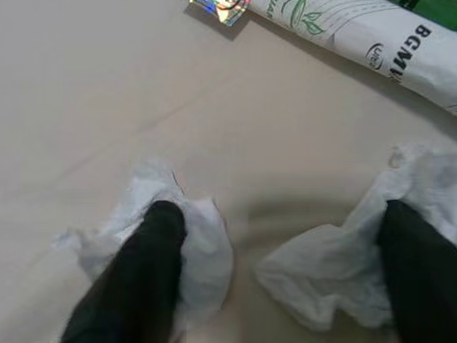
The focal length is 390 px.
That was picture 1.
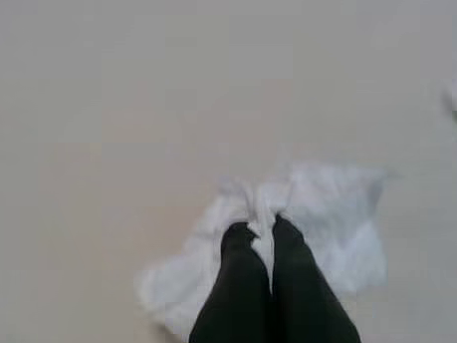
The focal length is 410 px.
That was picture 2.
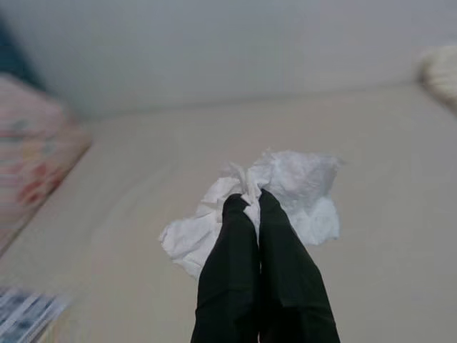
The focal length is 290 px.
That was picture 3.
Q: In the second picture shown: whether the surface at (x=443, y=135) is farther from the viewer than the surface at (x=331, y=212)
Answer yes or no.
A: Yes
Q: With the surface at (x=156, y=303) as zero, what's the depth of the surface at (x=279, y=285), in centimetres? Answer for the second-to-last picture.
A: -5 cm
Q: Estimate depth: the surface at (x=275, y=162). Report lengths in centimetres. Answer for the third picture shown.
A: 12 cm
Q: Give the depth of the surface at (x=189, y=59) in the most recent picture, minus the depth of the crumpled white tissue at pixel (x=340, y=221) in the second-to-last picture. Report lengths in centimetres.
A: 78 cm
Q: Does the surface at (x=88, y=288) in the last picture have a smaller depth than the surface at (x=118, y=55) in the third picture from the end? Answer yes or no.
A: No
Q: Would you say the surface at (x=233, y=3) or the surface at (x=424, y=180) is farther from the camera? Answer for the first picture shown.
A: The surface at (x=233, y=3)
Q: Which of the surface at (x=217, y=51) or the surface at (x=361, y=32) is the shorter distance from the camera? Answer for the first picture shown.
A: The surface at (x=361, y=32)
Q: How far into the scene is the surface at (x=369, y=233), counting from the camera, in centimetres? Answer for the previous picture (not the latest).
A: 13 cm
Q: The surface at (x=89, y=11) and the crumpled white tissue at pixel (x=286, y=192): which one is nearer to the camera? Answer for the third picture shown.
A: The crumpled white tissue at pixel (x=286, y=192)
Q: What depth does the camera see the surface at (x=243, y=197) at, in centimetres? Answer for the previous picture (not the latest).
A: 11 cm
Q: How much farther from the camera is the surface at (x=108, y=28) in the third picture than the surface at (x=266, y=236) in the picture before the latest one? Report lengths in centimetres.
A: 77 cm
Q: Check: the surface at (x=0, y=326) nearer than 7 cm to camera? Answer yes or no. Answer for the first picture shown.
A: No
